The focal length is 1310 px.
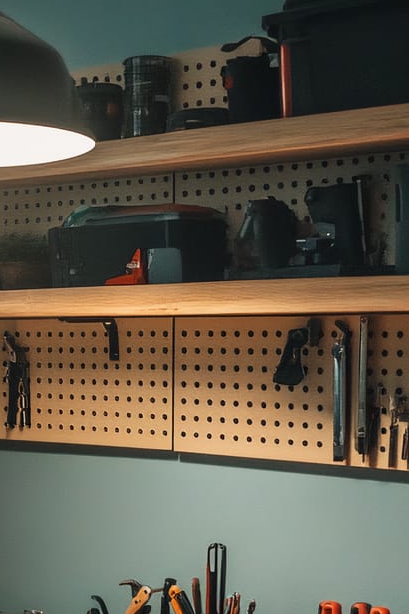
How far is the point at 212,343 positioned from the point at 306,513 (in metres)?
0.41

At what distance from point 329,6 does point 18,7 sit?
3.67 ft

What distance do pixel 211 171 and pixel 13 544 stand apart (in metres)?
1.07

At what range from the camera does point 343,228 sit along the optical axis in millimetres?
2486

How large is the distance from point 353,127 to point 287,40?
23 centimetres

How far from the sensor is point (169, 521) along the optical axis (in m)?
2.90

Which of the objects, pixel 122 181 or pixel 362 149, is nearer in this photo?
pixel 362 149

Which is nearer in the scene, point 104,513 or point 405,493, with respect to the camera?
point 405,493

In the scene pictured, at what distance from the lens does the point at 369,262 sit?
2.57 m

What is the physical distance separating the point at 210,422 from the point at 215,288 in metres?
0.48

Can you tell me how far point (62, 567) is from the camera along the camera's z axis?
10.2 feet

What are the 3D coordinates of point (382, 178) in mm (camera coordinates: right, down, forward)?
(336, -241, 2578)

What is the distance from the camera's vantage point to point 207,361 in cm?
281

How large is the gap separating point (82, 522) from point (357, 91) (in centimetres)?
126

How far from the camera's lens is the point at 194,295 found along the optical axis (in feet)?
8.01

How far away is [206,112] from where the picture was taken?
2.62m

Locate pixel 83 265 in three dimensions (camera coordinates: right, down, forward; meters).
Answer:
(-0.25, -0.08, 2.71)

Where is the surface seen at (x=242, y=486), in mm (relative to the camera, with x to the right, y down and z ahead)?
(82, 382, 2785)

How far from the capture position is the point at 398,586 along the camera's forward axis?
2564 millimetres

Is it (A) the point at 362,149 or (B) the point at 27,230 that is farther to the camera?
(B) the point at 27,230

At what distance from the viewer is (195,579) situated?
2523 millimetres
